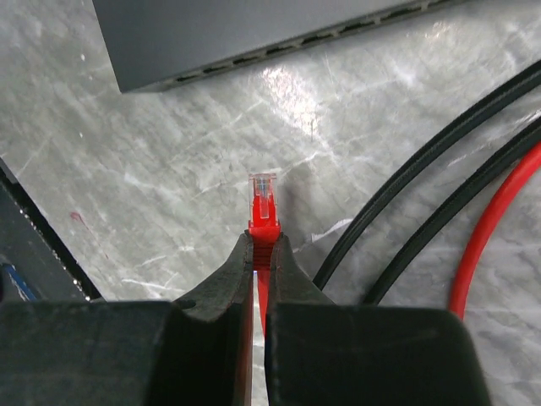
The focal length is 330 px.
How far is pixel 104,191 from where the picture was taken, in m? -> Approximately 0.205m.
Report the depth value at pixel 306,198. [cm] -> Approximately 15.5cm.
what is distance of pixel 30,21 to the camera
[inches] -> Approximately 7.3in.
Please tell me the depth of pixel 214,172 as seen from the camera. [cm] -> Approximately 17.0cm.
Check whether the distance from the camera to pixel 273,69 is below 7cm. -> No.
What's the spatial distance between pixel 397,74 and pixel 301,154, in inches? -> Approximately 2.0in.
